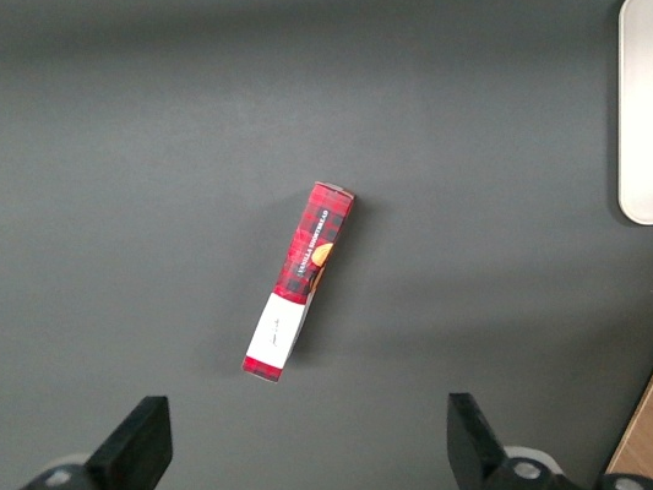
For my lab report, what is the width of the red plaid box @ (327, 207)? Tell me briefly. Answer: Looks like 4.1 centimetres.
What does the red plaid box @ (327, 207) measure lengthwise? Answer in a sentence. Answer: I'd put the red plaid box @ (327, 207) at 21.6 centimetres.
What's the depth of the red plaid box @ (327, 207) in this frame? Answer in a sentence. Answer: It's 47.4 centimetres away.
